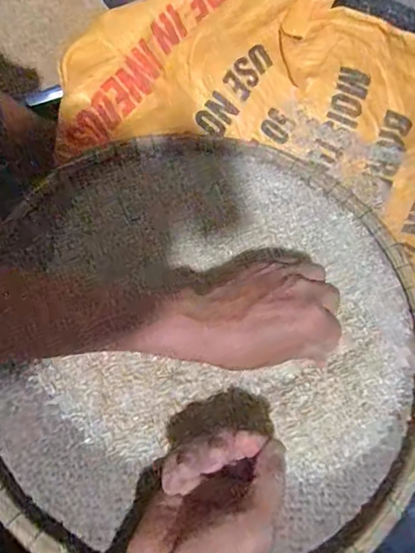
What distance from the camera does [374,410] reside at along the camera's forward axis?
0.436 meters

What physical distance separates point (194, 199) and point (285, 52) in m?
0.276

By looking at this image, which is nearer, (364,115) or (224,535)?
(224,535)

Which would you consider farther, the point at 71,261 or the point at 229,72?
the point at 229,72

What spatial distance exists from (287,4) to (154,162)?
264 mm

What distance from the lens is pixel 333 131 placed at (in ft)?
2.261

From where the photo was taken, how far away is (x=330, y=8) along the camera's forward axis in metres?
0.579

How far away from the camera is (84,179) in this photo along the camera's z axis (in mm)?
499

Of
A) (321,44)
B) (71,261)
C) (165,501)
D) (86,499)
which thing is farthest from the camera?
(321,44)

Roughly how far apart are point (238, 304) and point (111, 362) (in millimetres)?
132

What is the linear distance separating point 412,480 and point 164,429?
18.9 centimetres

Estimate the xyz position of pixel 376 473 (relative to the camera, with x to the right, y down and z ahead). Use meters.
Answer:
(0.131, 0.151, 0.419)

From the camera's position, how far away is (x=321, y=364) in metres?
0.442

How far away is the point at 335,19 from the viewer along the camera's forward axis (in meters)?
0.589

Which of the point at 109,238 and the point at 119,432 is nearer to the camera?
the point at 119,432

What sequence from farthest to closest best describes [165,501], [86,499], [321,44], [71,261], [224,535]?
[321,44], [71,261], [86,499], [165,501], [224,535]

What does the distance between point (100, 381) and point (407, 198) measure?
429mm

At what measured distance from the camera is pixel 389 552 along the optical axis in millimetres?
400

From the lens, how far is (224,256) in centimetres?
47.7

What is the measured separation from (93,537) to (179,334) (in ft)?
0.523

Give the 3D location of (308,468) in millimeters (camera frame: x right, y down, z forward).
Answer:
(79, 147, 419)

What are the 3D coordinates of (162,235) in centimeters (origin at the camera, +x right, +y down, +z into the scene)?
(-4.3, -4.0, 48.8)

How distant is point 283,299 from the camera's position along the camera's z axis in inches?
14.67
